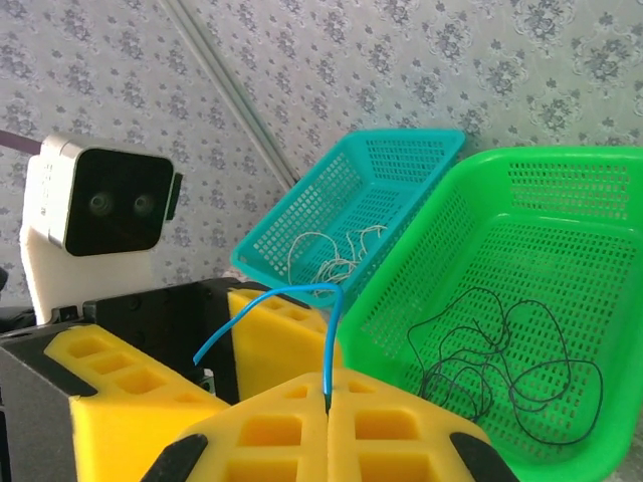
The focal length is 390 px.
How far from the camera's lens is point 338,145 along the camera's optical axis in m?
0.740

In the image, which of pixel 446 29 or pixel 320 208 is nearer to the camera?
pixel 446 29

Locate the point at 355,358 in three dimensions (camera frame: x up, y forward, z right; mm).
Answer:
(-126, 421, 35)

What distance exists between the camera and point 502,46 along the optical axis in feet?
1.623

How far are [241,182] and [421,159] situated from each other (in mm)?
429

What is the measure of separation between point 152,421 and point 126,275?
94 millimetres

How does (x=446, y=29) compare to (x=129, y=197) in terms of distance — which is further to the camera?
(x=446, y=29)

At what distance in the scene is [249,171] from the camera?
918 millimetres

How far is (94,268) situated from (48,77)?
64.1 cm

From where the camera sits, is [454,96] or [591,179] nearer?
[591,179]

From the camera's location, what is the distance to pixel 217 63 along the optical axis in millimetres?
805

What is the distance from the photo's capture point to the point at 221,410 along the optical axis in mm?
95

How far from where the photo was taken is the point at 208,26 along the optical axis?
76.2 centimetres

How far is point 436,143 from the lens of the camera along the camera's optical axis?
0.623 m

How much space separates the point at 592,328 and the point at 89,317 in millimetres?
452

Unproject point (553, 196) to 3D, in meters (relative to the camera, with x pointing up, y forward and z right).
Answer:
(0.058, 0.503, 0.297)

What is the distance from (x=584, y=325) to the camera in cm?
40.8

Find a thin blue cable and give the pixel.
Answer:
(333, 326)
